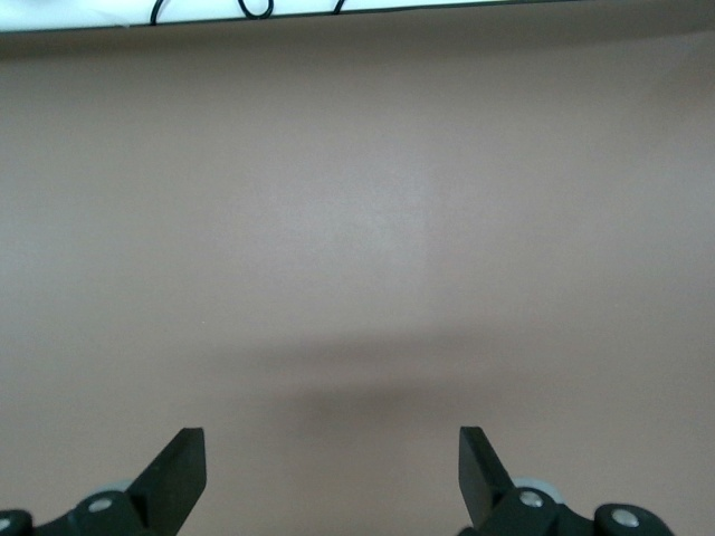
* **distance from camera to the point at 268,66:** 52.2 cm
* **viewer distance to the point at 85,421:** 53.8 cm
* **measured depth of the point at 158,151:** 52.0 cm
* **depth at the point at 627,399:** 53.1 cm
* **the point at 293,335 depth:** 53.4 cm
* **sensor-to-point at 569,241 distance:** 52.2 cm
